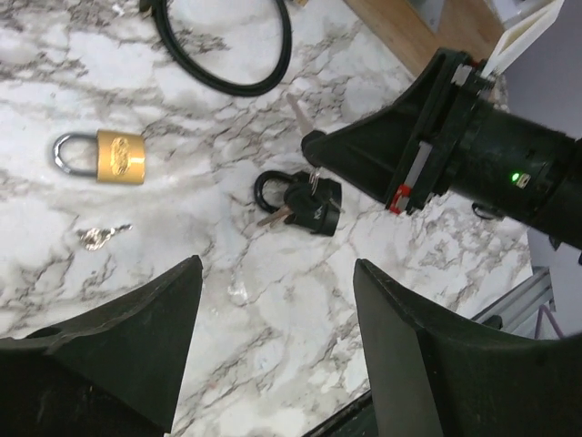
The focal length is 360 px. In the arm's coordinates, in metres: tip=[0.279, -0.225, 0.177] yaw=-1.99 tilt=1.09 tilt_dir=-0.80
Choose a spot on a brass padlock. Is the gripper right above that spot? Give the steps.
Brass padlock: pixel (120, 149)
Spot straight below the gripper: (166, 262)
Offset right in the image ≈ -0.039 m
Offset up in the image ≈ 0.081 m
Image right, in the arm's axes = (cos(yaw), sin(yaw)) = (cos(-1.99), sin(-1.99)) = (-0.407, -0.913)
Image up, in the arm's axes = (-sin(yaw), cos(yaw)) = (0.913, -0.407)
Move = offset right × image right + offset up × image up = -0.039 × (-0.407, -0.913) + 0.081 × (0.913, -0.407) = (0.090, 0.003) m
Target = tip + move = (0.279, -0.225) + (0.090, 0.003) = (0.369, -0.222) m
Distance to move = √(0.090² + 0.003²) = 0.090 m
Lined up (within 0.02 m)? 0.090 ≥ 0.02, so no
